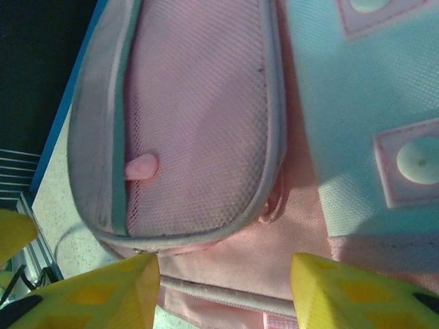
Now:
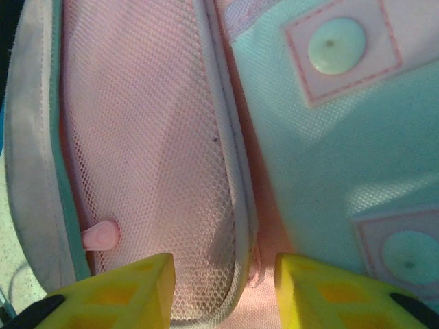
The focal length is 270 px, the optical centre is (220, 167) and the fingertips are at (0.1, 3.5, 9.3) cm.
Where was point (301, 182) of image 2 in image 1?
[330, 107]
